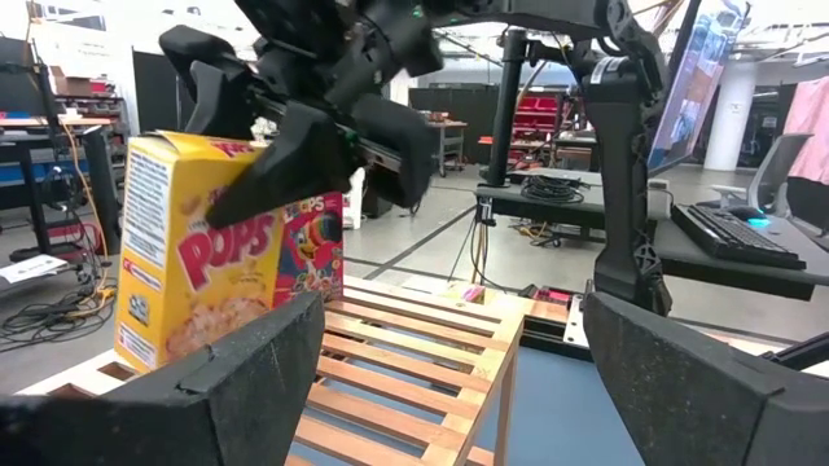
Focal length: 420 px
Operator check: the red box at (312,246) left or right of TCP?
Left.
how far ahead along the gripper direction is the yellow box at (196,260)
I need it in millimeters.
Approximately 105 mm.
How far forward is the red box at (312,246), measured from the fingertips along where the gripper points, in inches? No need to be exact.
Approximately 9 in.
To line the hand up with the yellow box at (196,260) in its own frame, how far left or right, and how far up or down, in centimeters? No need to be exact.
13 cm to the left and 3 cm down.
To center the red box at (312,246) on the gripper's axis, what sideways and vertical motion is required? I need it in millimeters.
100 mm to the left and 73 mm down.
